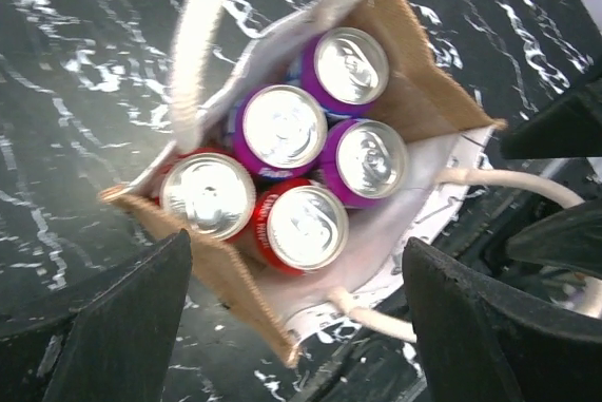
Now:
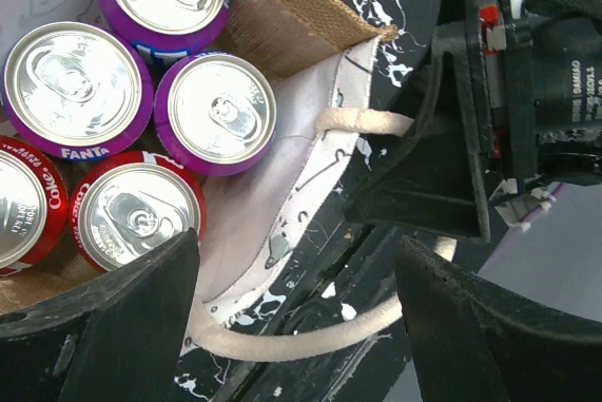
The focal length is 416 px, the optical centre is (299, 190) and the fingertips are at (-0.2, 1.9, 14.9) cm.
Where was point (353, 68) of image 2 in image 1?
[469, 143]
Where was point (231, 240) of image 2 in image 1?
[350, 257]
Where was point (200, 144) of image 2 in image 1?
[350, 181]
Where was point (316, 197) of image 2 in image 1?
[429, 233]
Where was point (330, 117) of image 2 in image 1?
[447, 173]
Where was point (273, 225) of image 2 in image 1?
[396, 246]
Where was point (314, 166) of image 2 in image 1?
[431, 207]
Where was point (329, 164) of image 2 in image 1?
[443, 206]
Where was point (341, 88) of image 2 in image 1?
[456, 156]
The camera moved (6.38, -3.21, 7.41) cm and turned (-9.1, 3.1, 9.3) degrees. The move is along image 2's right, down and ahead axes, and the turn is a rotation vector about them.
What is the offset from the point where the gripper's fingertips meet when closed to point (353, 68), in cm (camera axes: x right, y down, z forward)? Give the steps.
In image 1: (469, 143)
Lens distortion: small
With the camera's turn undone = (469, 143) rotated by (9.1, -3.1, -9.3) degrees = (434, 50)
Disparity in x = 434 - 353 = 81 px
Pixels from centre = 434 - 299 = 135 px
Depth = (focal length * move right - pixels from centre * move ahead) / disparity = (416 * 6.38 - 135 * 7.41) / 81 = (2654.08 - 1000.35) / 81 = 1653.73 / 81 = 20.4 cm
Right of the camera = (x - centre x) * depth / focal length = (353 - 299) * 20.4 / 416 = 2.6 cm
Down from the camera = (y - centre y) * depth / focal length = (68 - 190) * 20.4 / 416 = -6.0 cm
Offset = (right, down, depth) - fingertips = (2.6, -6.0, 20.4) - (-0.2, 1.9, 14.9) = (2.8, -7.9, 5.5) cm
Would closing now pinch that exact spot? no
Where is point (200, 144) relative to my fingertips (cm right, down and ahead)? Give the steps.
In image 1: (350, 181)
Lens distortion: small
With the camera's turn undone = (350, 181) rotated by (9.1, -3.1, -9.3) degrees = (320, 108)
Disparity in x = 320 - 200 = 120 px
Pixels from centre = 320 - 299 = 21 px
Depth = (focal length * move right - pixels from centre * move ahead) / disparity = (416 * 6.38 - 21 * 7.41) / 120 = (2654.08 - 155.61) / 120 = 2498.47 / 120 = 20.8 cm
Right of the camera = (x - centre x) * depth / focal length = (200 - 299) * 20.8 / 416 = -5.0 cm
Down from the camera = (y - centre y) * depth / focal length = (144 - 190) * 20.8 / 416 = -2.3 cm
Offset = (right, down, depth) - fingertips = (-5.0, -2.3, 20.8) - (-0.2, 1.9, 14.9) = (-4.8, -4.2, 5.9) cm
Would closing now pinch that exact spot? no
